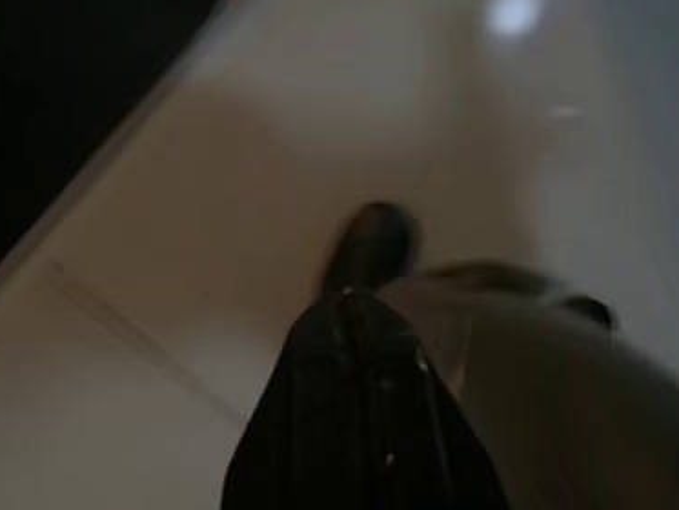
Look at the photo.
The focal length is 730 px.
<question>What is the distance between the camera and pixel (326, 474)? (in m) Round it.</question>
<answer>0.07 metres</answer>
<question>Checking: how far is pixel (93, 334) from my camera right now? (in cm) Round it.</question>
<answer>63 centimetres</answer>
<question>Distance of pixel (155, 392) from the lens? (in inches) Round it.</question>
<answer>25 inches</answer>
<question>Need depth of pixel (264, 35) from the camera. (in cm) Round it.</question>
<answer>60 centimetres</answer>
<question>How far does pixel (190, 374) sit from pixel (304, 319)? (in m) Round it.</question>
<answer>0.57 metres</answer>
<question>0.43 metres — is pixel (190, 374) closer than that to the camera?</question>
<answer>No</answer>
